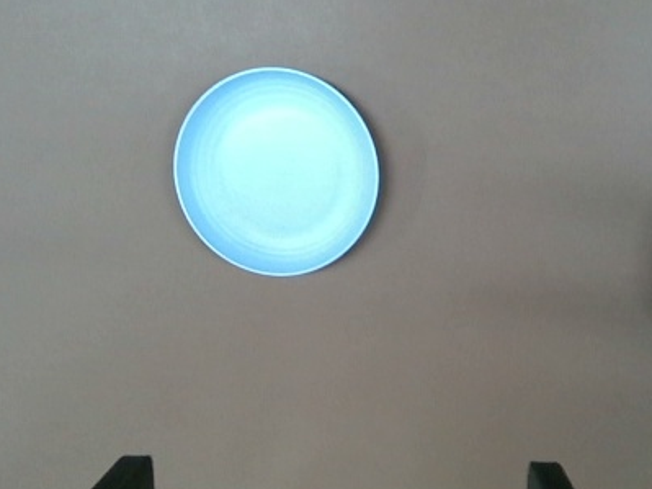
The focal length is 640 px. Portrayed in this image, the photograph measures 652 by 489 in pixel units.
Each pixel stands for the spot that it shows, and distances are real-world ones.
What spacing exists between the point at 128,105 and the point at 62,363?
29.5cm

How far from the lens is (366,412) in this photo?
2.212 ft

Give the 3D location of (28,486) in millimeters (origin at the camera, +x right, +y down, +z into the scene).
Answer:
(-348, 284, 764)

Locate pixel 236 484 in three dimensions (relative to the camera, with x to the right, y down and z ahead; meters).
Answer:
(-0.101, 0.272, 0.720)

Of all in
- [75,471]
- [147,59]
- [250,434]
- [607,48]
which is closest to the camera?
[607,48]

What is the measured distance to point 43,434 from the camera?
0.745 metres

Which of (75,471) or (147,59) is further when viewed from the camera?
(75,471)

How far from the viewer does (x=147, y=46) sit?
2.048ft

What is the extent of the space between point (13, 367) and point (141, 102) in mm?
335

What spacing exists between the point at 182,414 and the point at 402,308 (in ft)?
0.903

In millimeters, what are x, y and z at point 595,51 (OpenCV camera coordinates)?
(245, -175, 558)

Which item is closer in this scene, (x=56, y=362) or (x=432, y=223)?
(x=432, y=223)

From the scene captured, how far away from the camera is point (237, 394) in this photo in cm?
69.3

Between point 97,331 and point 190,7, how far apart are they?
1.150 feet

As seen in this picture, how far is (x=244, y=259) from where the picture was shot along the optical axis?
25.14 inches

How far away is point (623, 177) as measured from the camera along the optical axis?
0.578 m

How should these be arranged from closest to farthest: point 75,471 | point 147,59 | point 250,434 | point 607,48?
1. point 607,48
2. point 147,59
3. point 250,434
4. point 75,471

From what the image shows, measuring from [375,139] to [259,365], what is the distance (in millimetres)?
268

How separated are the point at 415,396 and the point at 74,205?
1.331ft

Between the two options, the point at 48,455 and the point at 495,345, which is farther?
the point at 48,455

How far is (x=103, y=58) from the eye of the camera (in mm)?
634

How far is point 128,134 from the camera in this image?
64.7 centimetres

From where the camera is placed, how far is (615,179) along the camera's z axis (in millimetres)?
579
